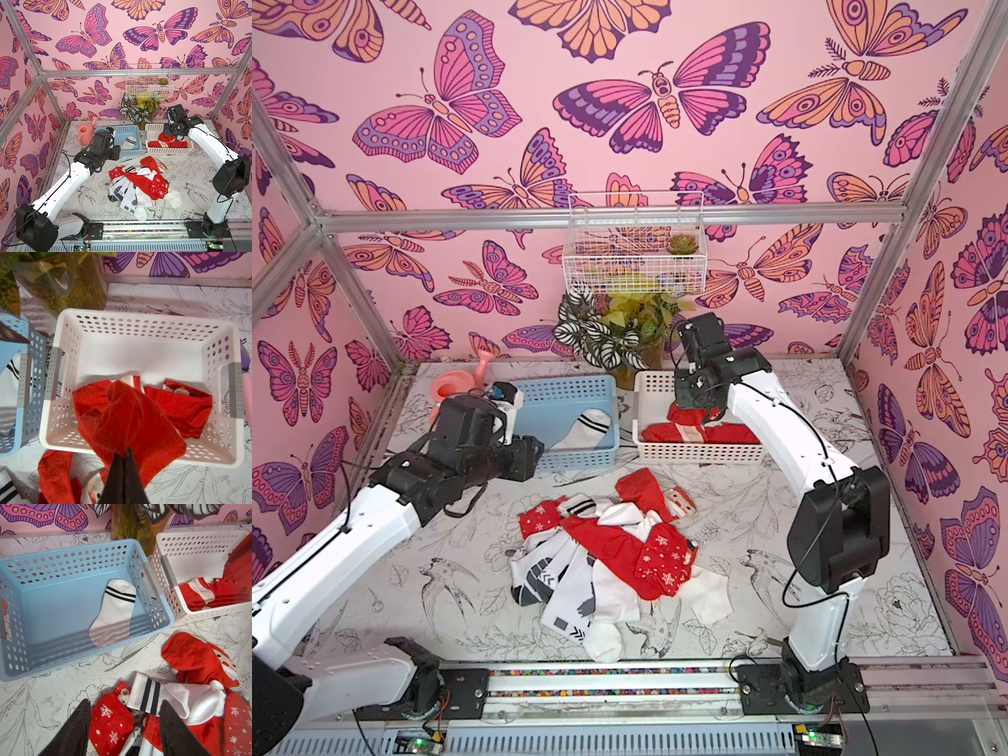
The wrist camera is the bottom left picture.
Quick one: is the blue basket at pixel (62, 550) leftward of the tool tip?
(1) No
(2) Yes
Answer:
(2)
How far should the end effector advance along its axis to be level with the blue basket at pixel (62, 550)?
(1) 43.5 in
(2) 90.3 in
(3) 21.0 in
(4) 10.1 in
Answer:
(4)
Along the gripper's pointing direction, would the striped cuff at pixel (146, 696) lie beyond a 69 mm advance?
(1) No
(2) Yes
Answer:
(2)
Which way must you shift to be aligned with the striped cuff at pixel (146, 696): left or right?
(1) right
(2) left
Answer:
(1)
